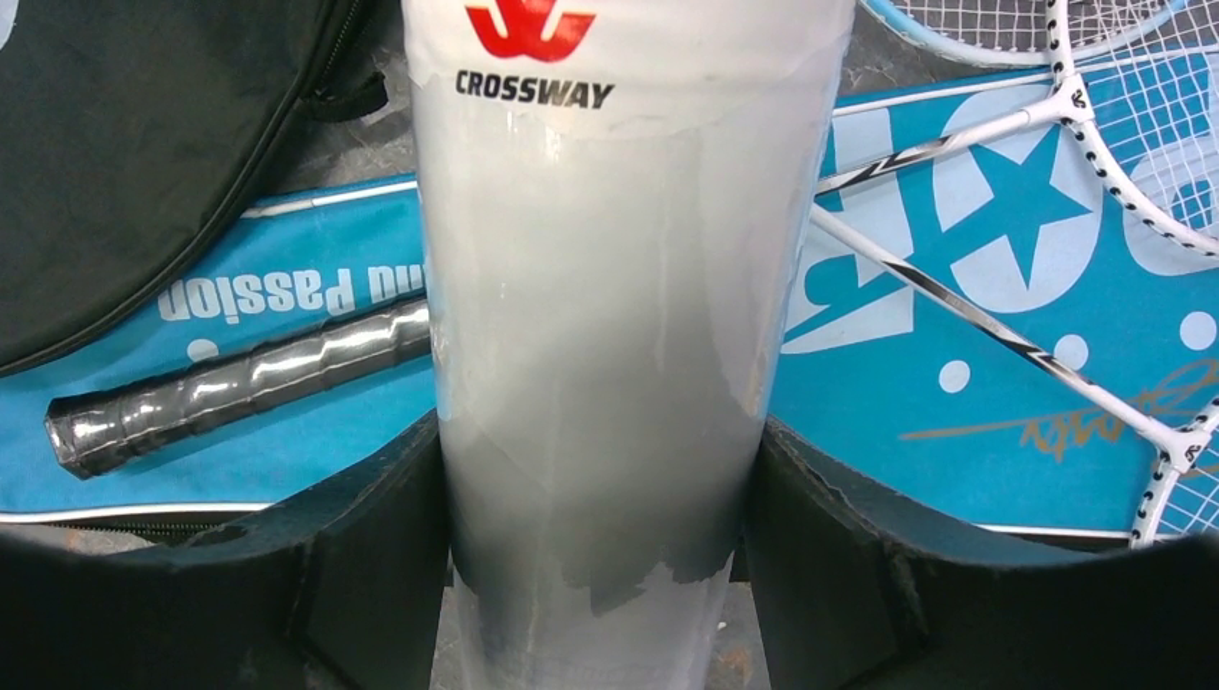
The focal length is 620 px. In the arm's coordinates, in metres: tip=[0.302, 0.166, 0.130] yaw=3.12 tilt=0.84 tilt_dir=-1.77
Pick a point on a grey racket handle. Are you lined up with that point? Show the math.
Grey racket handle: at (108, 424)
Going straight down, the gripper lands at: (599, 417)
Offset right in the image ≈ -0.153 m
Offset up in the image ≈ -0.014 m
Image right, in the arm's axes = (cos(yaw), sin(yaw)) = (cos(3.12), sin(3.12)) = (-1.000, 0.022)
Image up, in the arm's axes = (-sin(yaw), cos(yaw)) = (-0.022, -1.000)
Move = offset right × image right + offset up × image up = -0.153 × (-1.000, 0.022) + (-0.014) × (-0.022, -1.000) = (0.153, 0.011) m
New position = tip + move = (0.302, 0.166) + (0.153, 0.011) = (0.455, 0.177) m
Distance to move = √(0.153² + 0.011²) = 0.153 m
Lined up (within 0.02 m)? 0.153 ≥ 0.02, so no
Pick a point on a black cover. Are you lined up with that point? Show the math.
Black cover: at (158, 89)
Going straight down, the gripper lands at: (599, 417)
Offset right in the image ≈ -0.133 m
Offset up in the image ≈ 0.098 m
Image right, in the arm's axes = (cos(yaw), sin(yaw)) = (cos(3.12), sin(3.12)) = (-1.000, 0.022)
Image up, in the arm's axes = (-sin(yaw), cos(yaw)) = (-0.022, -1.000)
Move = offset right × image right + offset up × image up = -0.133 × (-1.000, 0.022) + 0.098 × (-0.022, -1.000) = (0.131, -0.101) m
New position = tip + move = (0.302, 0.166) + (0.131, -0.101) = (0.433, 0.065) m
Distance to move = √(0.131² + (-0.101)²) = 0.165 m
Lined up (within 0.02 m)? 0.165 ≥ 0.02, so no
